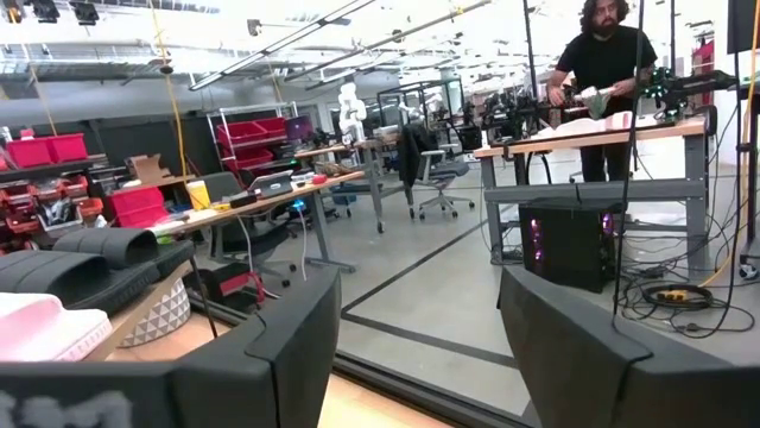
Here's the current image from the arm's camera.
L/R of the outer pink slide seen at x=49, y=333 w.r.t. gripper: left
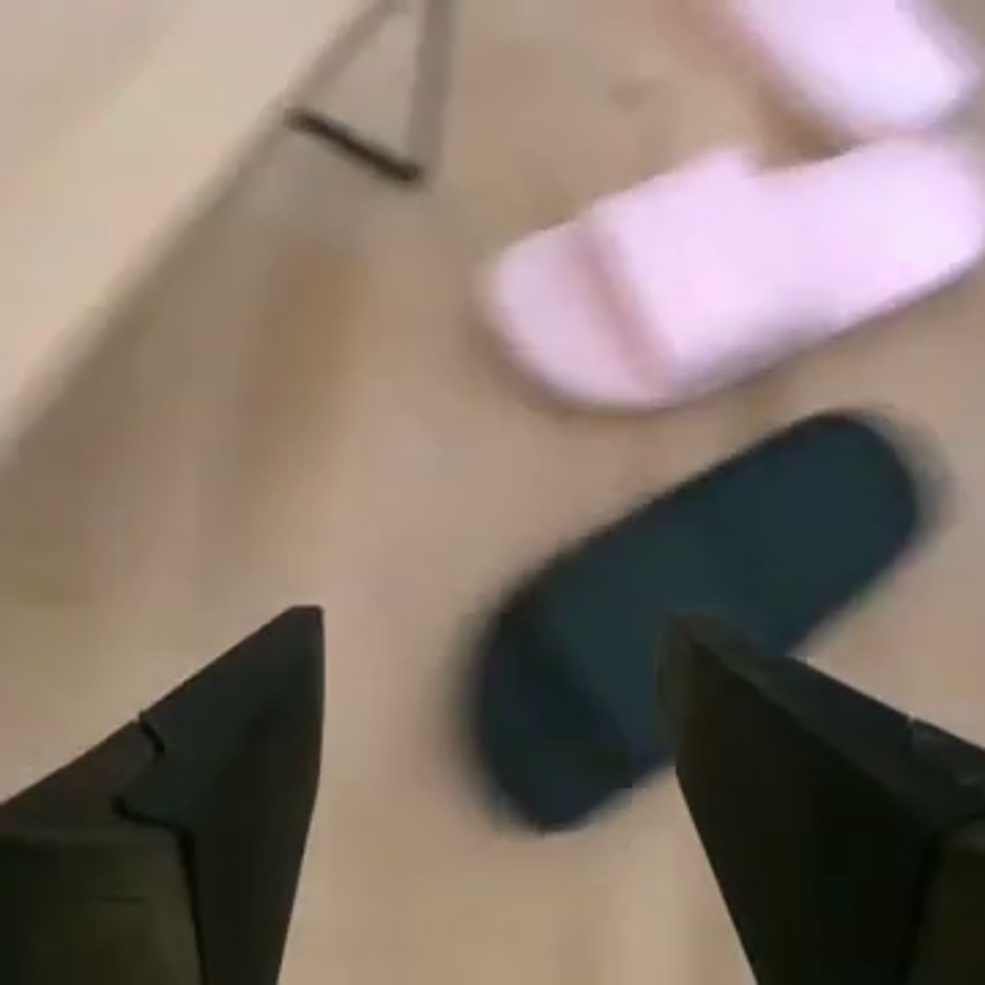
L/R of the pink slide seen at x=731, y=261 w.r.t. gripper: right
